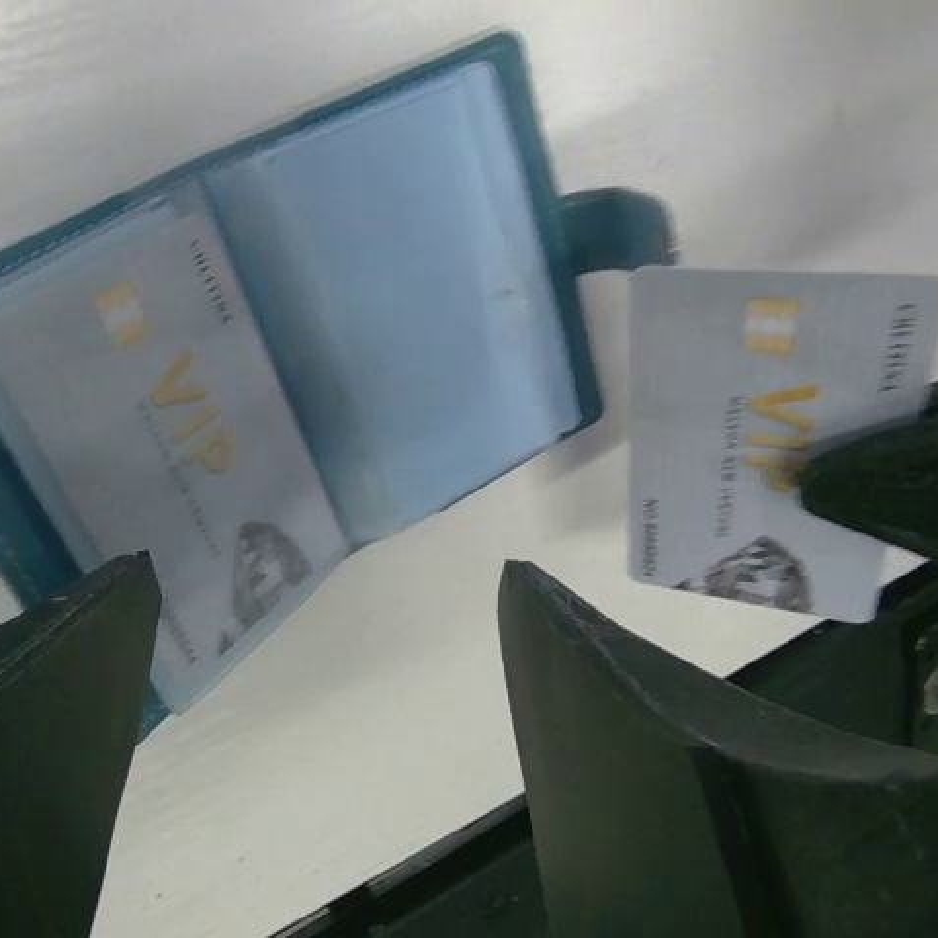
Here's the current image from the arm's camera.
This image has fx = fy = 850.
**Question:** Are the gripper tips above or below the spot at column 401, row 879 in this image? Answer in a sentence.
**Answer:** The gripper tips appear above the spot at column 401, row 879 in the image.

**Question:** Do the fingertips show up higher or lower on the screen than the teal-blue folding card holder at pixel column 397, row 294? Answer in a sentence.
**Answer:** In the picture, the fingertips appear lower than the teal-blue folding card holder at pixel column 397, row 294.

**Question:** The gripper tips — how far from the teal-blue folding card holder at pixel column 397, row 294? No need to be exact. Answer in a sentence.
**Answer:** That's about 0.08 m.

